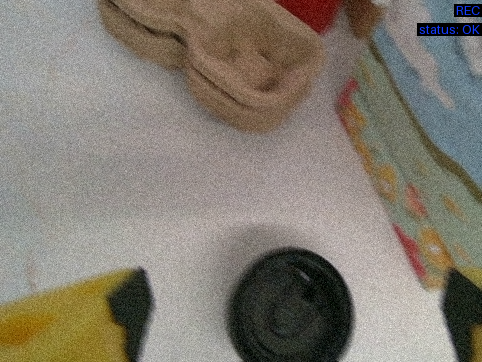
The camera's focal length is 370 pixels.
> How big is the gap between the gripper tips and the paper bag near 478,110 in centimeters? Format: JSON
{"value_cm": 18.2}
